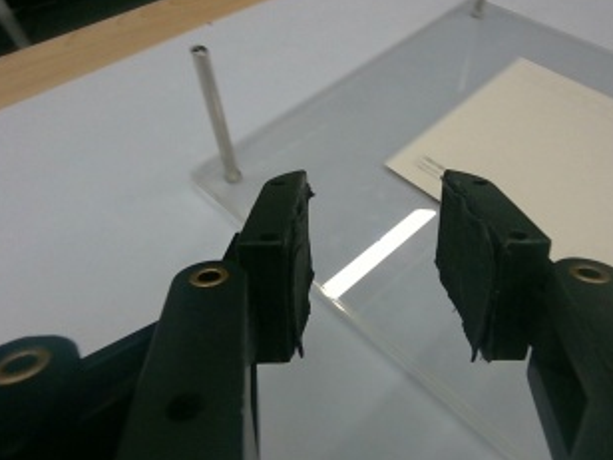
Query: What's the distance to the spot at (100, 174) from the camera position? Reply in plain English.
Result: About 22.6 centimeters from the camera.
Query: Locate any sheet and estimate the distance from the camera (cm).
Result: (602, 190), 19.7 centimeters
Query: Point to a post.
Result: (215, 114)
Query: how far apart the spot at (339, 192) and the plate at (345, 130)
Reply in plain English.
Result: Around 4.6 centimeters, point to point.
Query: How far is the spot at (327, 26) from where the picture was taken? Reply in plain English.
Result: Its depth is about 30.4 centimeters.
